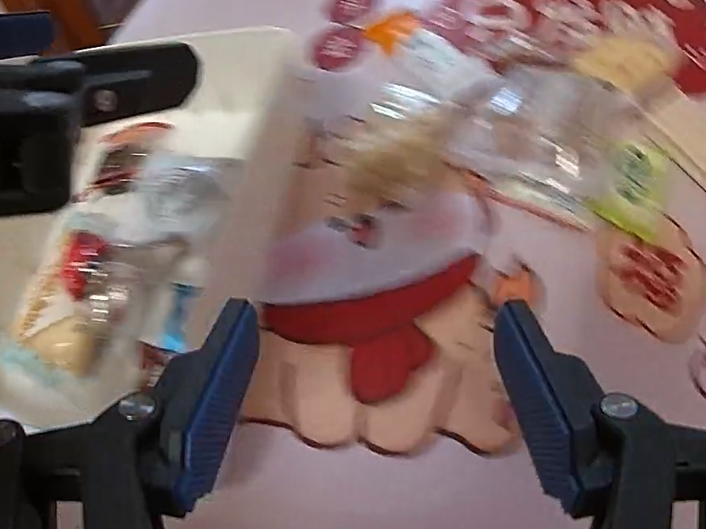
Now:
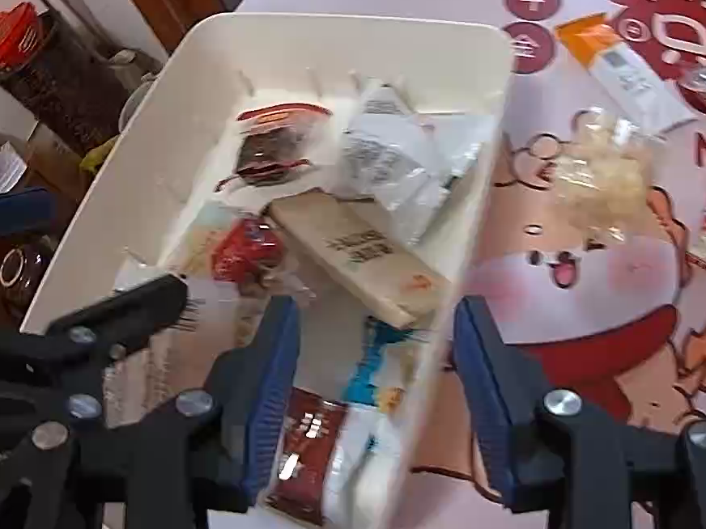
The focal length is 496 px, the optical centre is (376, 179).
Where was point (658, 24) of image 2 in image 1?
[472, 8]
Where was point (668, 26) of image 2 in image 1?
[483, 8]
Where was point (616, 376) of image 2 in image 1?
[416, 320]
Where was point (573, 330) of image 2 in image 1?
[373, 283]
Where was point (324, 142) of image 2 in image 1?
[163, 152]
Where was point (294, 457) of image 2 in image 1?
hidden
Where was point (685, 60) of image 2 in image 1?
[496, 35]
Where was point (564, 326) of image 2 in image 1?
[364, 280]
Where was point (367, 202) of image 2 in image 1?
hidden
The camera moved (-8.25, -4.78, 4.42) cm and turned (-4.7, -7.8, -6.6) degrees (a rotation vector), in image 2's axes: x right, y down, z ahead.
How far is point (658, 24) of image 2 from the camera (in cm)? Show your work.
In image 1: (472, 8)
Lens distortion: too large to triangulate
Estimated depth ≈ 38.0 cm
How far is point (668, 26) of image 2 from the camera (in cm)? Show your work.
In image 1: (483, 8)
Lens distortion: too large to triangulate
Estimated depth ≈ 37.7 cm
